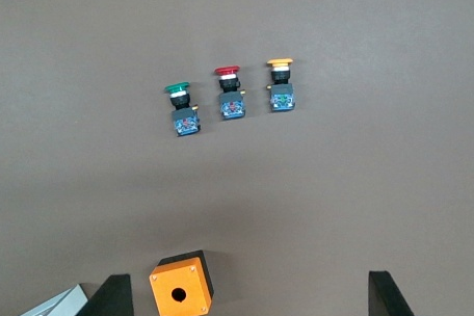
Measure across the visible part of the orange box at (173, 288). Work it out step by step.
Real span ≈ 8.7 cm
Edges: (154, 294), (210, 279)
Span in pixels = √((210 - 154)² + (294 - 279)²) = 58 px
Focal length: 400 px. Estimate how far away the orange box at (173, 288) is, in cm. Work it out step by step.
Distance = focal length · real span / span in pixels = 400 · 8.7 / 58 = 60.0 cm
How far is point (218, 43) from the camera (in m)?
0.627
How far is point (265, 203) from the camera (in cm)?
65.1
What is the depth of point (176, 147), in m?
0.642
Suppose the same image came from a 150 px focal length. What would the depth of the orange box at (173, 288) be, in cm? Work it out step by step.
Distance = focal length · real span / span in pixels = 150 · 8.7 / 58 = 22.5 cm
